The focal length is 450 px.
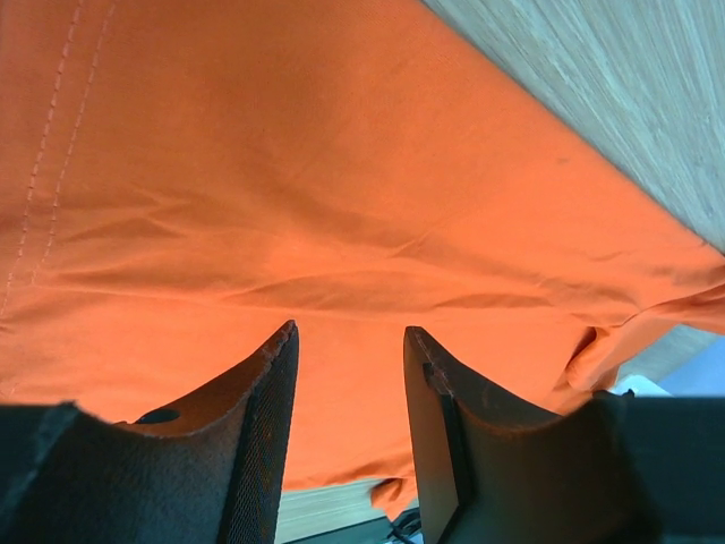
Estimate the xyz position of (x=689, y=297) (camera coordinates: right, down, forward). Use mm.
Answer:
(293, 21, 395)

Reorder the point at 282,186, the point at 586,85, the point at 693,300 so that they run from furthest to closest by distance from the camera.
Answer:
the point at 693,300, the point at 586,85, the point at 282,186

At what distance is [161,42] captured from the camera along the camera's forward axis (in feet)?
0.347

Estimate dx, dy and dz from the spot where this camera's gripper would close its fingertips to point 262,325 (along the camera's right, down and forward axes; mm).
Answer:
(-41, 4, 47)

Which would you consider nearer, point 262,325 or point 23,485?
point 23,485

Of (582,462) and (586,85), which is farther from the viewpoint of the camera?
(586,85)

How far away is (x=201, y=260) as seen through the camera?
0.507ft

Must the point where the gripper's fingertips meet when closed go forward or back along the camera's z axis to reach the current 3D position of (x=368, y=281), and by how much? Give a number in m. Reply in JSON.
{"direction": "forward", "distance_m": 0.053}

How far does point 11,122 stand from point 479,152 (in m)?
0.150

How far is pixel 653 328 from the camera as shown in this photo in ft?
1.396

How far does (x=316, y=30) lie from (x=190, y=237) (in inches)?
2.94

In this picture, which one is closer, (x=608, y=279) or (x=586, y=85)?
(x=586, y=85)

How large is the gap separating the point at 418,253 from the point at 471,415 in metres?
0.136

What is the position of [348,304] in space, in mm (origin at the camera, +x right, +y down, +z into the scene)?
(-7, 14, 209)

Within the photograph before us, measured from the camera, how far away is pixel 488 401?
80 mm

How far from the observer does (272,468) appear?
0.097 meters

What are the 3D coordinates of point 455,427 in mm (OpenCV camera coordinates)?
(15, 25, 71)

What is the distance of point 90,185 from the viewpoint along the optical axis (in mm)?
122

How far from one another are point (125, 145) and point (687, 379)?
33.52 inches

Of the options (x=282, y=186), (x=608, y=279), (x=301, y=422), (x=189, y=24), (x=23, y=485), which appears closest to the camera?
(x=23, y=485)

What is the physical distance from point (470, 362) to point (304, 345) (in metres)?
0.154

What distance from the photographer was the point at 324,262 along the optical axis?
7.11 inches

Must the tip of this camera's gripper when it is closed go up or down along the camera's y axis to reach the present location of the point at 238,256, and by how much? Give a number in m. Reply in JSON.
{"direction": "up", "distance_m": 0.025}

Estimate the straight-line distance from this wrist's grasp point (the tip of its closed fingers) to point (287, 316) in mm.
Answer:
57

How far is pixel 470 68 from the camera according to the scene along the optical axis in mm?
149

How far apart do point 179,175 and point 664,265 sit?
362 millimetres

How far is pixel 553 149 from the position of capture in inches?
7.71
